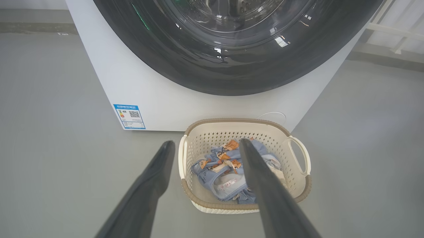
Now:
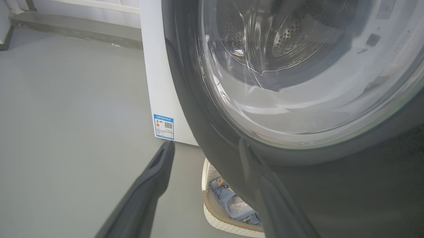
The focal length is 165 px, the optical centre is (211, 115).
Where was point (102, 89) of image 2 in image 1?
[53, 87]
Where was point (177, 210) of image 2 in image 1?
[161, 203]
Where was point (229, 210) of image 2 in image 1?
[216, 191]
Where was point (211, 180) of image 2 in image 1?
[193, 165]
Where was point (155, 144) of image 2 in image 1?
[126, 137]
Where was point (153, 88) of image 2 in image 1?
[102, 73]
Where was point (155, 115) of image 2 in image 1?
[115, 105]
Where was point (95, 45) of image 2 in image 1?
[38, 38]
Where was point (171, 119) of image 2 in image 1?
[136, 107]
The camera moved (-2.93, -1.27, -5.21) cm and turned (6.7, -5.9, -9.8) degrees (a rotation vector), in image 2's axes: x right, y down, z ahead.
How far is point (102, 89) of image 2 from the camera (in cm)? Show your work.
Same point in image 1: (53, 87)
Lens distortion: too large to triangulate
Depth ~ 75.1 cm
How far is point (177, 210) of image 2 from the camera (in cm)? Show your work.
Same point in image 1: (161, 203)
Lens distortion: small
Without the rotation = (161, 203) rotated by (-6.7, 5.9, 9.8) degrees = (160, 217)
Disparity in x = 160 - 177 = -17 px
Pixels from centre = 160 - 211 = -51 px
Depth = (focal length * move right - pixels from centre * move ahead) / disparity = (165 * (-2.93) - (-51) * (-5.21)) / (-17) = (-483.45 - 265.71) / (-17) = -749.16 / (-17) = 44.1 cm
